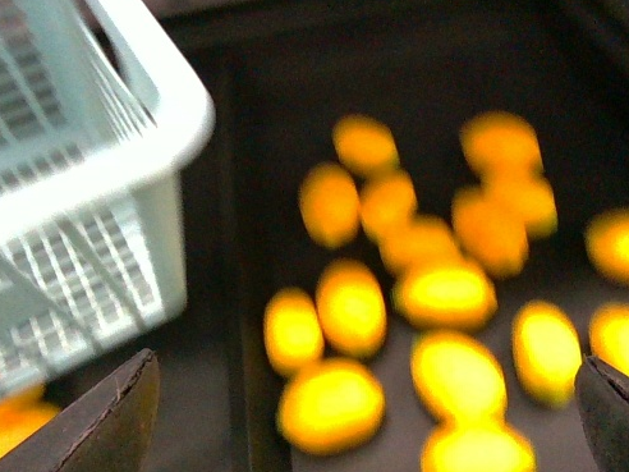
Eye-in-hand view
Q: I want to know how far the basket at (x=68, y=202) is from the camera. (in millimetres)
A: About 176 mm from the camera.
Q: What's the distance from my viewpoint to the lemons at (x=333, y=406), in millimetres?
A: 417 mm.
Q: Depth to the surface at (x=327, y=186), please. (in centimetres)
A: That's 59.5 cm.
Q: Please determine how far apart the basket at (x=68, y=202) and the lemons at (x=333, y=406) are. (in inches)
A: ~11.9 in
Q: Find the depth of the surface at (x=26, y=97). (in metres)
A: Its depth is about 0.413 m.
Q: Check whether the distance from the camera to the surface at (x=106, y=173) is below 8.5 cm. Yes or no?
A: No.
